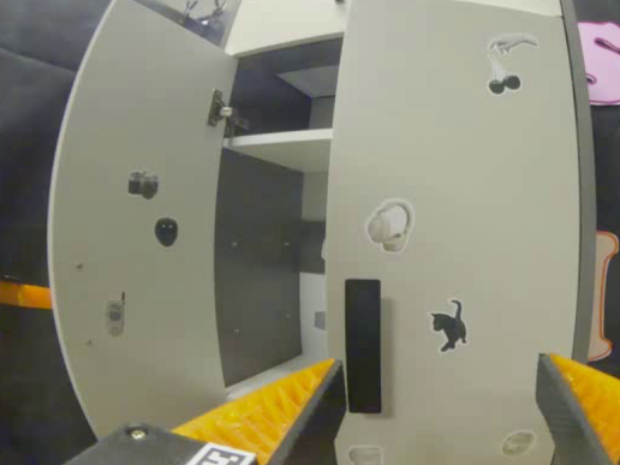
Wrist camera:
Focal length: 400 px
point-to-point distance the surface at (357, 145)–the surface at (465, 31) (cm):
19
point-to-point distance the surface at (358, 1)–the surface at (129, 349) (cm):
54
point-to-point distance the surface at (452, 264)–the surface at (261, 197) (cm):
42
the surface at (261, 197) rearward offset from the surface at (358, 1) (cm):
33
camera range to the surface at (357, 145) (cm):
37
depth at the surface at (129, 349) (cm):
44
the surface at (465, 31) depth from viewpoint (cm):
35
